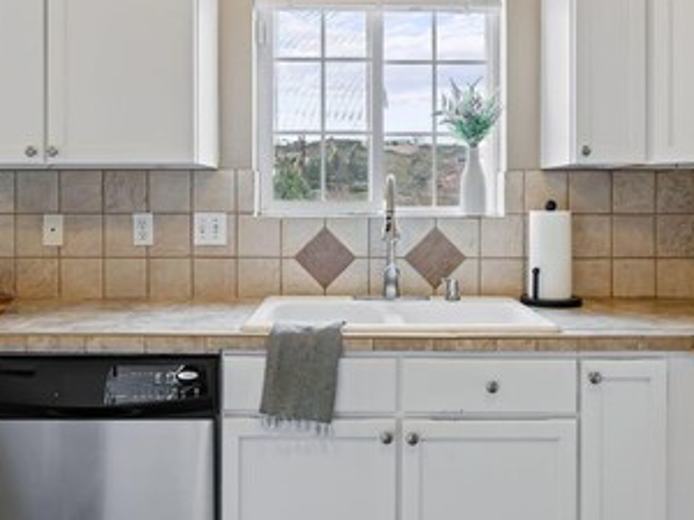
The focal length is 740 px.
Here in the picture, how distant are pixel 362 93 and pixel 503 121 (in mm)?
505

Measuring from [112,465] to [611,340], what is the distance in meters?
1.28

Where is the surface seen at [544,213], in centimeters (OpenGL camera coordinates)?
(62, 15, -230)

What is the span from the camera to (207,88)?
2288 millimetres

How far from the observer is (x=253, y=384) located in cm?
189

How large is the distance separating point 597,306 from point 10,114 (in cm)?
187

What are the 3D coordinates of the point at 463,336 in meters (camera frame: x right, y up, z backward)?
(0.29, -0.19, -1.86)

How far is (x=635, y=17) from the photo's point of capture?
2.13 m

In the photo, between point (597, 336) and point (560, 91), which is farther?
point (560, 91)

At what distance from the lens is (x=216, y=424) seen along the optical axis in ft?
6.22

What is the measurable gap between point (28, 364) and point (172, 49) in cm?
95

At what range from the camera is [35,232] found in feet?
8.27

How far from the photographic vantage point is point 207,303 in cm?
239

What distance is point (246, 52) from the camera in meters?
2.49

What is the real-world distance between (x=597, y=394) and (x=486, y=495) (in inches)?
14.9

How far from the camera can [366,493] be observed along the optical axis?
1.90 m

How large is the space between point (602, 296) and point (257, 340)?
4.12 feet

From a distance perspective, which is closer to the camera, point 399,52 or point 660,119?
point 660,119

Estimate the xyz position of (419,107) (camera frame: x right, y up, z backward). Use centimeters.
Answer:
(26, 55, -259)

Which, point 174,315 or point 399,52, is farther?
point 399,52

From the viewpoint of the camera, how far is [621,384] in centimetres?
188
